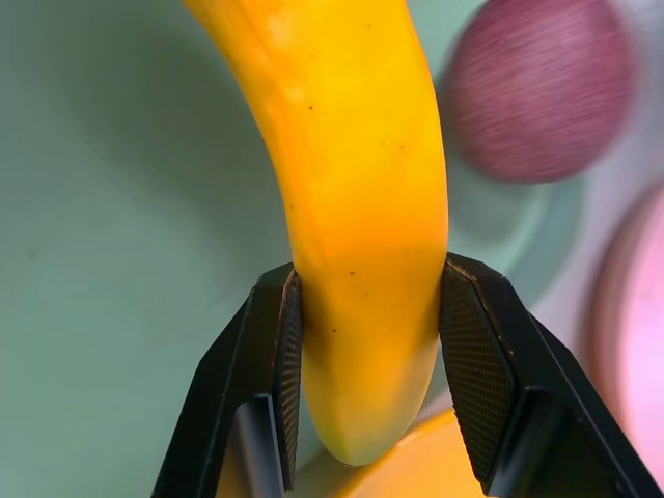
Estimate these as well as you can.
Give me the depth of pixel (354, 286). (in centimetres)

about 7.6 cm

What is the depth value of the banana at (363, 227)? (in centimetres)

about 7.3 cm

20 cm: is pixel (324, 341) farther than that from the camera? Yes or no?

no

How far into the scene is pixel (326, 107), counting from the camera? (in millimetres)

about 66 mm

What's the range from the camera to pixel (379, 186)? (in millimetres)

about 71 mm

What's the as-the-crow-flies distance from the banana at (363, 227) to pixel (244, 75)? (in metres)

about 0.032 m

